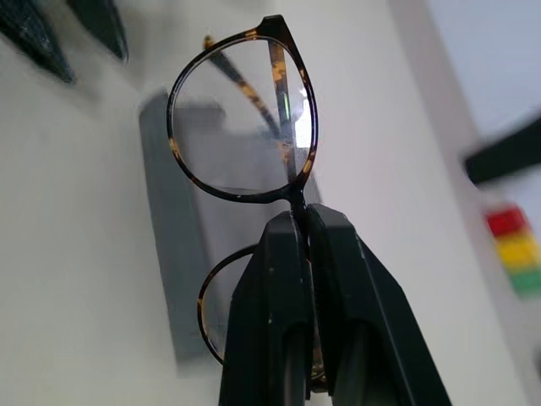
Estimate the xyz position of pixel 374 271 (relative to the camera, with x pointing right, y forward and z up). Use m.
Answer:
(0.022, 0.068, -0.014)

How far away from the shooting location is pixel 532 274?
0.467 meters

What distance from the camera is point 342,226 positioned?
7.8 cm

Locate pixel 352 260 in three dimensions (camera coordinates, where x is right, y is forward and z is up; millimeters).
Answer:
(17, 67, -12)

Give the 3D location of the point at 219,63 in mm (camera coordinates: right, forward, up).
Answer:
(-16, 114, 48)

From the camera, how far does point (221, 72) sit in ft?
0.377

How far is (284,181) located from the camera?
106mm

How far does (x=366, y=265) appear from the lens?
0.221ft

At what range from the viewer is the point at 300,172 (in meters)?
0.106

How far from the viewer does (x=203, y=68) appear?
0.116m

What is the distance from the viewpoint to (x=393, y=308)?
0.062 metres

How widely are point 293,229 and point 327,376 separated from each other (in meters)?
0.032

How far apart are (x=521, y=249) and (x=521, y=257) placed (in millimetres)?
12

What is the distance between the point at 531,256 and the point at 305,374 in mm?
546

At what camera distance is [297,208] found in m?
0.099
